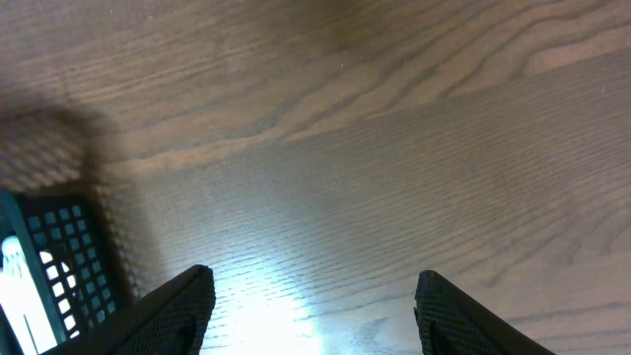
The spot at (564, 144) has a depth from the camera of twenty-nine centimetres.
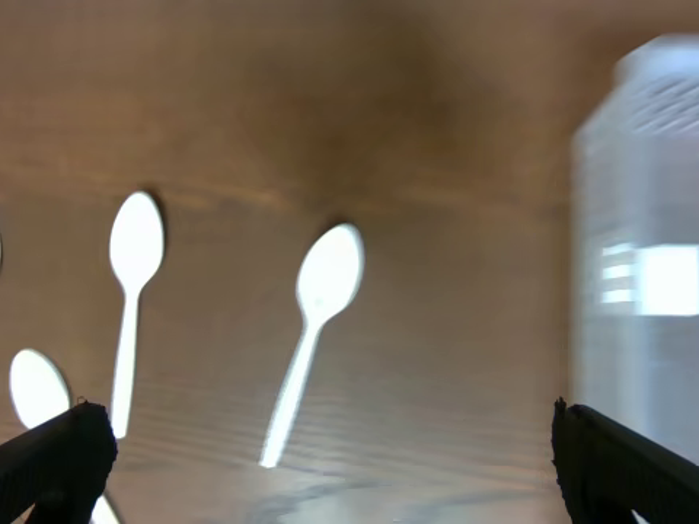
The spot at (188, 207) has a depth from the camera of thirty-three centimetres.
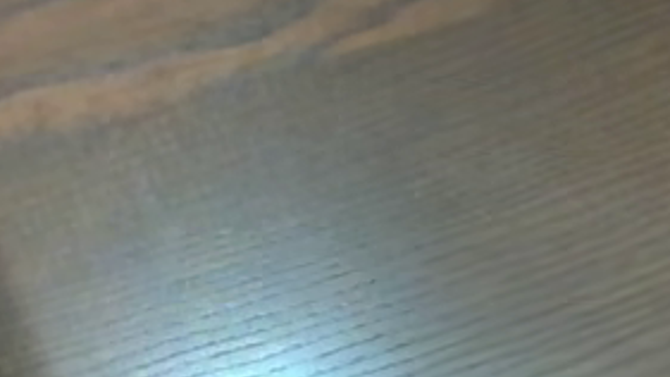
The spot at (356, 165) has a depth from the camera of twenty-eight centimetres.
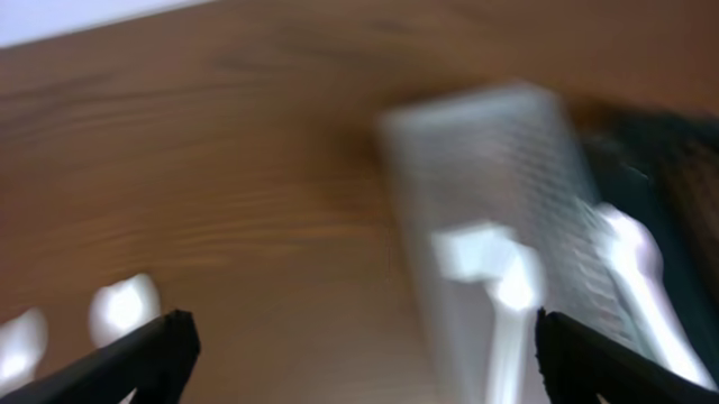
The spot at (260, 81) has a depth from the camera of forty-four centimetres.
